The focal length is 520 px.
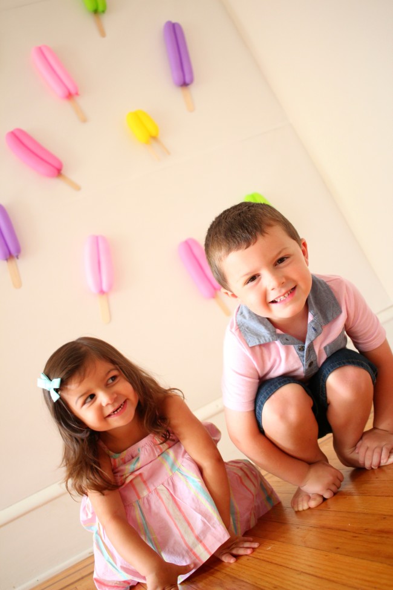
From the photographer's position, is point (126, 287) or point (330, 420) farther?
point (126, 287)

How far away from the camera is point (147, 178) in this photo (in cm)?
169

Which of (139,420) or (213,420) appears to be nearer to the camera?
(139,420)

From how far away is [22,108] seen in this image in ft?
5.31

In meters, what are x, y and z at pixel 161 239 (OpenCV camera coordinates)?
(-0.11, -0.18, 1.67)

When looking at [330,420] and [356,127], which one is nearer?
[330,420]

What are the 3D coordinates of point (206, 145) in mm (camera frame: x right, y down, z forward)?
(34, -505, 1765)

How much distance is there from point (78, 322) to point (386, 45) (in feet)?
3.57

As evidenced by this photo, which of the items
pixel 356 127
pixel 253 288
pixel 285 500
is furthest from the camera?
pixel 356 127

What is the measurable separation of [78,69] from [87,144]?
0.85 ft

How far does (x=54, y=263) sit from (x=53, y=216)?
15 centimetres

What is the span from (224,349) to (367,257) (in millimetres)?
972

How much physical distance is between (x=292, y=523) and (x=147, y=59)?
1505mm

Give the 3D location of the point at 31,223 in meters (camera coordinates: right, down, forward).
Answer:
(-0.50, -0.22, 1.57)

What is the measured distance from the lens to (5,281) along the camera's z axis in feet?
4.99

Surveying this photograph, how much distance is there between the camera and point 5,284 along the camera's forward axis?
152 cm

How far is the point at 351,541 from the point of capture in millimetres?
691

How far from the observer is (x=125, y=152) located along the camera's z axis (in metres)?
1.69

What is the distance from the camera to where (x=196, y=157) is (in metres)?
1.75

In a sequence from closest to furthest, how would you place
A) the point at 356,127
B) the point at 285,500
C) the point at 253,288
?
the point at 253,288, the point at 285,500, the point at 356,127

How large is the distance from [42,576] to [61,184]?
43.9 inches

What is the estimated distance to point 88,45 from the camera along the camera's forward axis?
5.60 feet

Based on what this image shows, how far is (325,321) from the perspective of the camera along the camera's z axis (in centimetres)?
100
